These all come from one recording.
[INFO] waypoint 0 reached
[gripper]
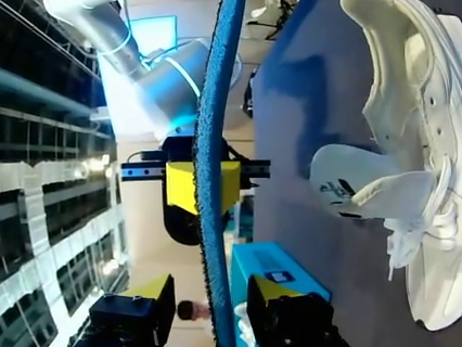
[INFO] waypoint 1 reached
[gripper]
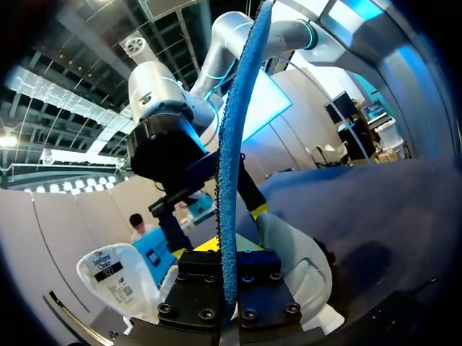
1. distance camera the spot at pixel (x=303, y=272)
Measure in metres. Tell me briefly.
Looks like 0.08 metres.
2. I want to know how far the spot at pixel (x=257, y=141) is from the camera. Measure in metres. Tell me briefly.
Around 2.10 metres.
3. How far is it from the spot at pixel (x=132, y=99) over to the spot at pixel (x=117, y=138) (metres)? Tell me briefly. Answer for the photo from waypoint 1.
The distance is about 6.43 metres.
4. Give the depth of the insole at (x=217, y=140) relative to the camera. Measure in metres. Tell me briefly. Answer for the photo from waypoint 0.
Roughly 0.07 metres from the viewpoint.
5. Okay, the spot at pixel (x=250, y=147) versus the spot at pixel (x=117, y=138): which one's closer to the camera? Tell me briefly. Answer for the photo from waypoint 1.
The spot at pixel (x=250, y=147) is closer to the camera.
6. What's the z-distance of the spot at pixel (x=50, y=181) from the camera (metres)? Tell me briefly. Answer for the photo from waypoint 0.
Roughly 3.87 metres.
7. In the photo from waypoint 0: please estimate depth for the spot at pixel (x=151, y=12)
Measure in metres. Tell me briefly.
Maybe 1.93 metres.
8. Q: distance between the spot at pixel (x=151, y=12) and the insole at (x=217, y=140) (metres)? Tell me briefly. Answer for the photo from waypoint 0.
About 2.69 metres, straight-line.
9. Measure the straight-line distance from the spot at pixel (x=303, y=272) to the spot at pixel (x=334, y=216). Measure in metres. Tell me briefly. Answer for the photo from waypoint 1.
Roughly 0.19 metres in a straight line.
